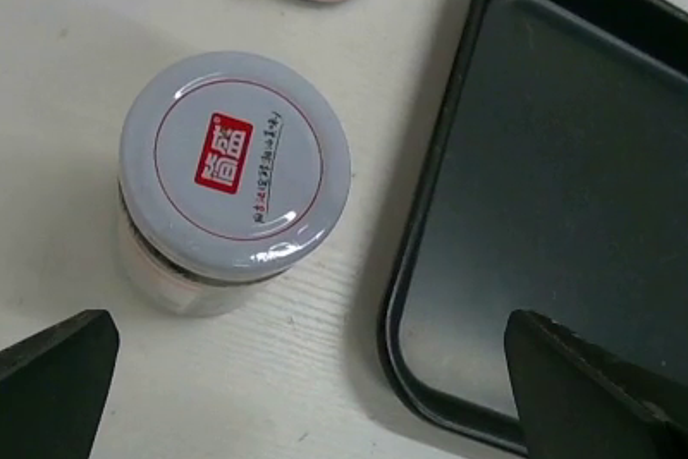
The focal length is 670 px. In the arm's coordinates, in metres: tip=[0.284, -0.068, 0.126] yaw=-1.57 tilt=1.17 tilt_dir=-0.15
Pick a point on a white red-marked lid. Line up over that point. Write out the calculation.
White red-marked lid: pixel (233, 146)
Going straight down, the gripper lands at: (216, 371)
Error right in the picture: about -0.014 m (measured parallel to the ground, though from here the point appears right of the landing spot)
Error up in the picture: about 0.050 m
Picture right, in the arm's axes = (cos(yaw), sin(yaw)) = (cos(-1.57), sin(-1.57)) = (0.001, -1.000)
Picture up, in the arm's axes = (-sin(yaw), cos(yaw)) = (1.000, 0.001)
Move = error right * picture right + error up * picture up = -0.014 * (0.001, -1.000) + 0.050 * (1.000, 0.001) = (0.050, 0.014) m
Goal = tip + move = (0.284, -0.068) + (0.050, 0.014) = (0.334, -0.054) m
Distance to move = sqrt(0.050^2 + 0.014^2) = 0.052 m
Lined up before moving (within 0.02 m)? 0.052 >= 0.02, so no
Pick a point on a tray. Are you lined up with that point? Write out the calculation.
Tray: pixel (635, 183)
Going straight down, the gripper lands at: (216, 371)
Error right in the picture: about 0.206 m
Error up in the picture: about 0.098 m
Picture right, in the arm's axes = (cos(yaw), sin(yaw)) = (cos(-1.57), sin(-1.57)) = (0.001, -1.000)
Picture up, in the arm's axes = (-sin(yaw), cos(yaw)) = (1.000, 0.001)
Move = error right * picture right + error up * picture up = 0.206 * (0.001, -1.000) + 0.098 * (1.000, 0.001) = (0.098, -0.206) m
Goal = tip + move = (0.284, -0.068) + (0.098, -0.206) = (0.382, -0.274) m
Distance to move = sqrt(0.098^2 + (-0.206)^2) = 0.228 m
Lined up (within 0.02 m)? 0.228 >= 0.02, so no
